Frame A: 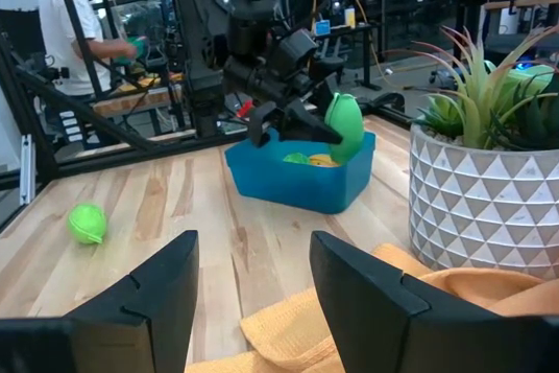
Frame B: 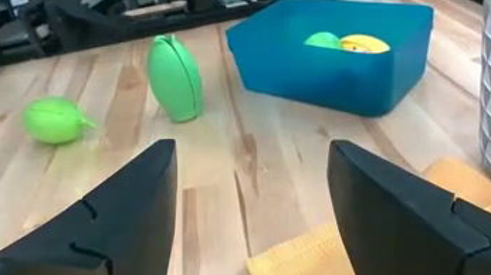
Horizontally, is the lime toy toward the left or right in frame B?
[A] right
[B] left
B
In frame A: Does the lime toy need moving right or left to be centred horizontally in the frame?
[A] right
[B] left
A
